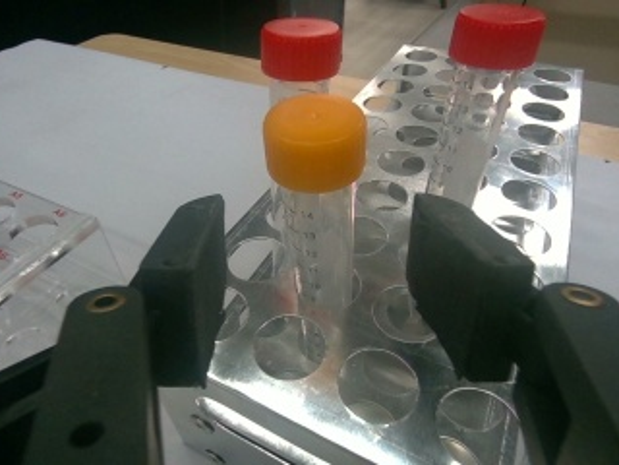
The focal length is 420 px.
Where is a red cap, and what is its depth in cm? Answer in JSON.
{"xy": [300, 41], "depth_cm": 10.2}
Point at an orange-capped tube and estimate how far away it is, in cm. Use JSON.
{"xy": [314, 121], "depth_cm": 8.1}
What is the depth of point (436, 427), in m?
0.092
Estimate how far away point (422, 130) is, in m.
0.187
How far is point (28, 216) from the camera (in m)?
0.154
